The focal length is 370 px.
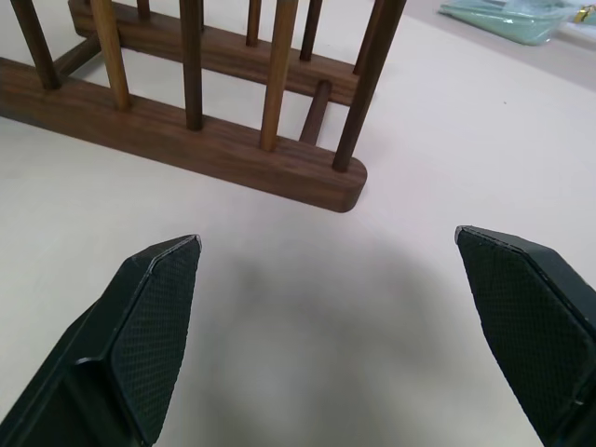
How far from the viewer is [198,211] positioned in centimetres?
16.2

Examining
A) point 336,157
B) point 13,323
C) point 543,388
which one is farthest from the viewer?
point 336,157

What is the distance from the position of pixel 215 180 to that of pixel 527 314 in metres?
0.140

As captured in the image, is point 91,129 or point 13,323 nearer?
point 13,323

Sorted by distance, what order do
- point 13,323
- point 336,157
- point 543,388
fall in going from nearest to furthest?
point 543,388 → point 13,323 → point 336,157

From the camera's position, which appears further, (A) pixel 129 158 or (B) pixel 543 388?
(A) pixel 129 158

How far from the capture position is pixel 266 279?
0.142 m

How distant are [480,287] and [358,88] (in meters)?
0.089

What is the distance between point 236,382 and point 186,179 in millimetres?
99

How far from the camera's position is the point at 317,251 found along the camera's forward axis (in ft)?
0.512

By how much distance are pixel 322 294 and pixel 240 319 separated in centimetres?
3.3

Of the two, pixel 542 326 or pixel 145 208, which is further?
pixel 145 208

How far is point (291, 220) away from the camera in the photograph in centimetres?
16.6

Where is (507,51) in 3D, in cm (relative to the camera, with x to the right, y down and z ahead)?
(20.5, -16.5, 34.8)

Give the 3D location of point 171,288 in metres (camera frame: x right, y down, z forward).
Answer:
(-0.027, 0.014, 0.081)

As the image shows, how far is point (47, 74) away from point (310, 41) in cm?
15.1

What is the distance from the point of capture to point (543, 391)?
68 millimetres

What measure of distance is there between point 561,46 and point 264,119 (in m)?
0.394

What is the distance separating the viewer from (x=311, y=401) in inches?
4.52

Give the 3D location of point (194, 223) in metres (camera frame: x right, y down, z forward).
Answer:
(-0.042, 0.000, 0.157)

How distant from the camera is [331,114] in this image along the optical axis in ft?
0.776

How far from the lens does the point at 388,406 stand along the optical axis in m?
0.115

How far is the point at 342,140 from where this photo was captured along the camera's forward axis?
16.0 cm
